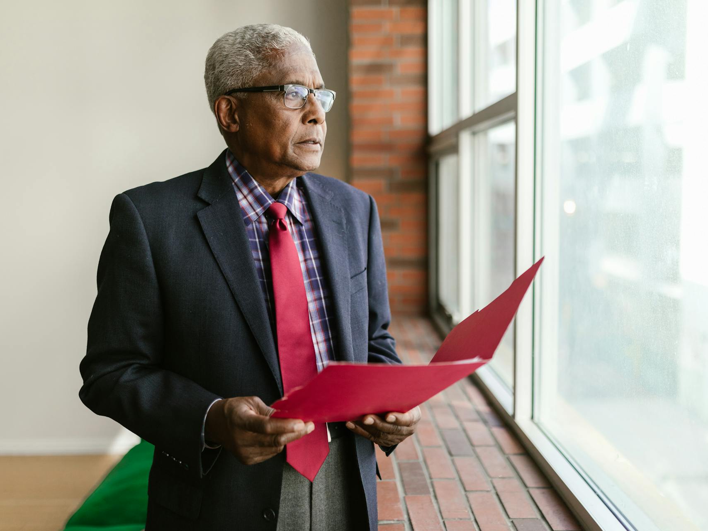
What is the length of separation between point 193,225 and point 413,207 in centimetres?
356

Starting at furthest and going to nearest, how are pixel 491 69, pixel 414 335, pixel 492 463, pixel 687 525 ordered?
pixel 414 335 > pixel 491 69 > pixel 492 463 > pixel 687 525

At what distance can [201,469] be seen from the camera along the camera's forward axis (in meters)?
1.10

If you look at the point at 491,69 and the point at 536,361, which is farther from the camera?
the point at 491,69

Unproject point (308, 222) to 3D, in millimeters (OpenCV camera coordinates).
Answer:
(-95, -90, 1332)

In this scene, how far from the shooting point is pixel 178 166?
15.2 feet

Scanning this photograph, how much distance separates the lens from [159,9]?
454cm

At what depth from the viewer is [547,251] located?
7.40 ft

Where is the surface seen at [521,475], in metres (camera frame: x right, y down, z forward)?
(0.55, 0.69, 2.11)

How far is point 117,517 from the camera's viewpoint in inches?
105

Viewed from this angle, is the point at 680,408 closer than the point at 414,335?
Yes

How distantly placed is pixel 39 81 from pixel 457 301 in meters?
3.25

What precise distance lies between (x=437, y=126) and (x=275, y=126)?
340 cm

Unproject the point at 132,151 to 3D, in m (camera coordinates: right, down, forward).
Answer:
(-1.58, -0.81, 4.57)

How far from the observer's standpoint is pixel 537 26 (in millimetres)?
2247

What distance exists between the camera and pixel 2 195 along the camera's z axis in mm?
4458

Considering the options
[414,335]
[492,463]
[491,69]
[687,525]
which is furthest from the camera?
[414,335]

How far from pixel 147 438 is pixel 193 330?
0.20 m

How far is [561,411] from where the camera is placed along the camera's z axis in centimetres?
221

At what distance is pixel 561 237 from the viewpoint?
2155mm

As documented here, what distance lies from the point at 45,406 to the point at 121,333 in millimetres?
3884

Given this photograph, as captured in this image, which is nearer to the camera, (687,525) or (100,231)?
(687,525)

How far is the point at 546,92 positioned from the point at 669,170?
893mm
